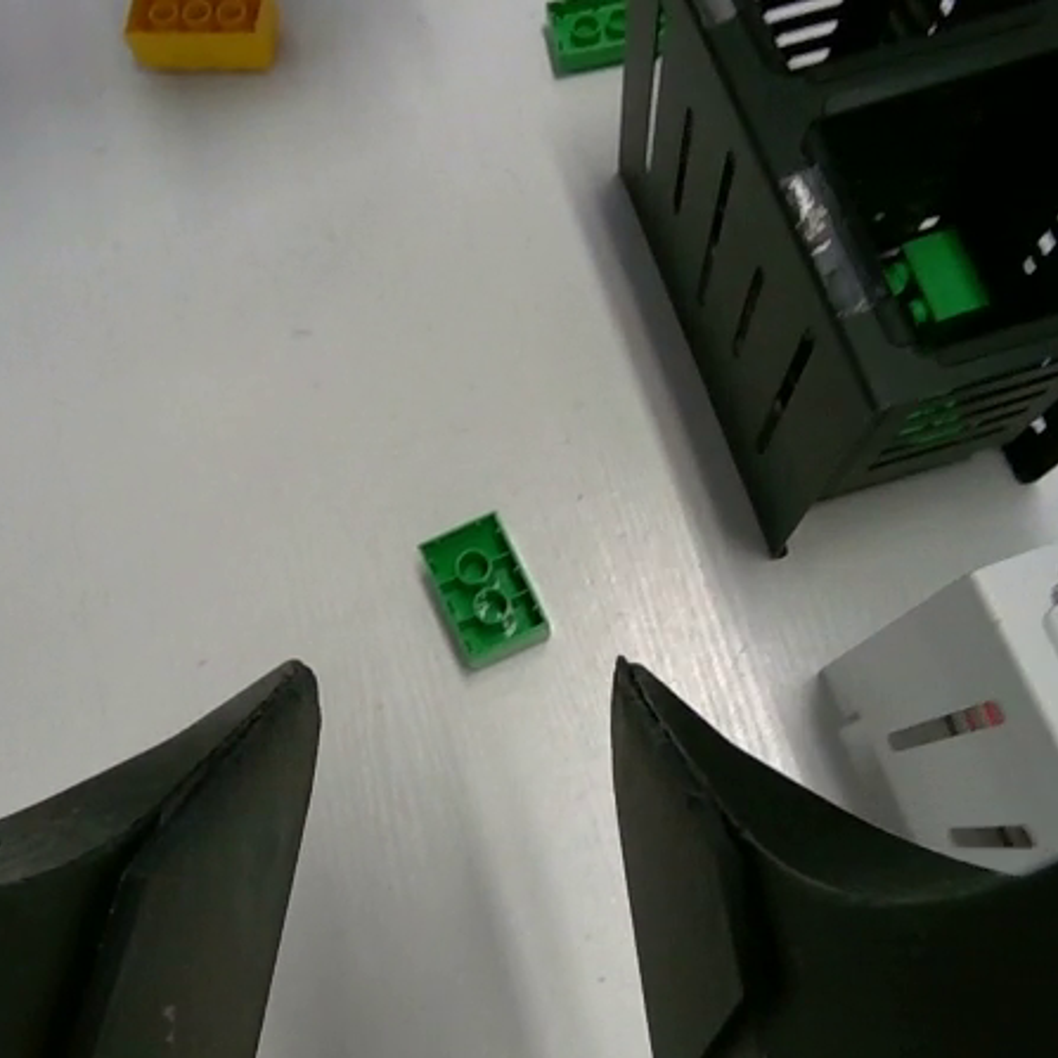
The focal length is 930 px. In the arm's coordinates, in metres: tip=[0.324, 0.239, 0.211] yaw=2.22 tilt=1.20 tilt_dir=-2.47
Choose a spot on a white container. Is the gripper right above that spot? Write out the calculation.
White container: at (952, 687)
Spot straight below the gripper: (510, 795)
Gap right in the image ≈ 0.119 m
Gap up in the image ≈ 0.020 m
Image right, in the arm's axes = (cos(yaw), sin(yaw)) = (cos(2.22), sin(2.22)) = (-0.605, 0.797)
Image up, in the arm's axes = (-sin(yaw), cos(yaw)) = (-0.797, -0.605)
Move = gap right * image right + gap up * image up = 0.119 * (-0.605, 0.797) + 0.020 * (-0.797, -0.605) = (-0.088, 0.083) m
Goal = tip + move = (0.324, 0.239) + (-0.088, 0.083) = (0.236, 0.322) m
Distance to move = sqrt((-0.088)^2 + 0.083^2) = 0.121 m
Lined up (within 0.02 m)? 0.121 >= 0.02, so no
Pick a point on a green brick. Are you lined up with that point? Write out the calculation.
Green brick: at (484, 595)
Spot straight below the gripper: (510, 795)
Gap right in the image ≈ -0.009 m
Gap up in the image ≈ 0.069 m
Image right, in the arm's axes = (cos(yaw), sin(yaw)) = (cos(2.22), sin(2.22)) = (-0.605, 0.797)
Image up, in the arm's axes = (-sin(yaw), cos(yaw)) = (-0.797, -0.605)
Move = gap right * image right + gap up * image up = -0.009 * (-0.605, 0.797) + 0.069 * (-0.797, -0.605) = (-0.050, -0.049) m
Goal = tip + move = (0.324, 0.239) + (-0.050, -0.049) = (0.274, 0.190) m
Distance to move = sqrt((-0.050)^2 + (-0.049)^2) = 0.070 m
Lined up (within 0.02 m)? 0.070 >= 0.02, so no
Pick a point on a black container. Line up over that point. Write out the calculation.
Black container: at (715, 285)
Spot straight below the gripper: (510, 795)
Gap right in the image ≈ 0.072 m
Gap up in the image ≈ 0.166 m
Image right, in the arm's axes = (cos(yaw), sin(yaw)) = (cos(2.22), sin(2.22)) = (-0.605, 0.797)
Image up, in the arm's axes = (-sin(yaw), cos(yaw)) = (-0.797, -0.605)
Move = gap right * image right + gap up * image up = 0.072 * (-0.605, 0.797) + 0.166 * (-0.797, -0.605) = (-0.176, -0.043) m
Goal = tip + move = (0.324, 0.239) + (-0.176, -0.043) = (0.148, 0.196) m
Distance to move = sqrt((-0.176)^2 + (-0.043)^2) = 0.181 m
Already lined up (within 0.02 m)? 0.181 >= 0.02, so no
